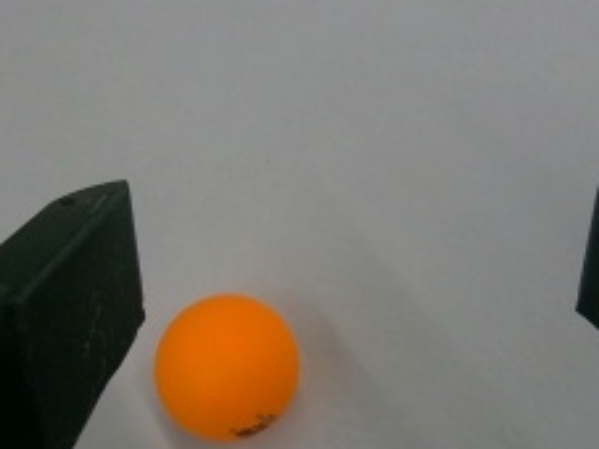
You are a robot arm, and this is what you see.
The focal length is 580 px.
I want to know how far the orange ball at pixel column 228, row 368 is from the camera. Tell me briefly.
The depth is 151 millimetres.

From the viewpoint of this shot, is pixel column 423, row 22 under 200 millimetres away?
No

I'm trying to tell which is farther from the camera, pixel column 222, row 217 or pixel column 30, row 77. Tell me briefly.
That's pixel column 30, row 77.

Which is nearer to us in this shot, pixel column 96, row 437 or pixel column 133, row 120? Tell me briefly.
Pixel column 96, row 437 is nearer the lens.

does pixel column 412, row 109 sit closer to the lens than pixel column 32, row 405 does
No

